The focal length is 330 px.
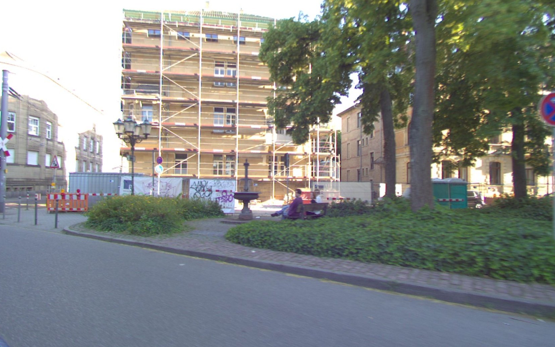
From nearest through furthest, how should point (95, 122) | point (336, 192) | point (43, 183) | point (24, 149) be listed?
point (336, 192)
point (24, 149)
point (43, 183)
point (95, 122)

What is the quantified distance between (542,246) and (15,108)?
49.0m

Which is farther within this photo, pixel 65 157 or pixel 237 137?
pixel 65 157

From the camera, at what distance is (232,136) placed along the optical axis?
2857cm

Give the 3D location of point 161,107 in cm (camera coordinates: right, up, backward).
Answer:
(-967, 535, -2722)

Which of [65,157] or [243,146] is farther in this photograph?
[65,157]

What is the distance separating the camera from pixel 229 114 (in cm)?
3236

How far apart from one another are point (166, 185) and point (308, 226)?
37.2 ft

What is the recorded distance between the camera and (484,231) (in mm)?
6558

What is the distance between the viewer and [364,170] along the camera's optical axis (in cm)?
4630

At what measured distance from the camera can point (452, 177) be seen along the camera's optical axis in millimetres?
32551

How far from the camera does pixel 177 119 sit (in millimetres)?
27701

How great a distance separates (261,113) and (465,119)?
17.2m

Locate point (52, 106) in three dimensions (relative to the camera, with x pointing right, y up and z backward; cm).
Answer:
(-3130, 899, -4445)

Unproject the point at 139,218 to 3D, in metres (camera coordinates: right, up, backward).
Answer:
(-4.34, -1.37, -10.17)

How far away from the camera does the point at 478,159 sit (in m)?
18.7

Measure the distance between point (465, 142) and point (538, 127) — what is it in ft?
8.22

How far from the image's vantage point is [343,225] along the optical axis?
7989mm

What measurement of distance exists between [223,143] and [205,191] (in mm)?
11073

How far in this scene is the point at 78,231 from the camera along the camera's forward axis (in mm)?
9975

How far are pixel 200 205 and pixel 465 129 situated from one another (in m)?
12.2

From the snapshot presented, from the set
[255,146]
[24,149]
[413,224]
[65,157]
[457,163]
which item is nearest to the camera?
[413,224]

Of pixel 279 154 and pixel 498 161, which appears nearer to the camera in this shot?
pixel 279 154
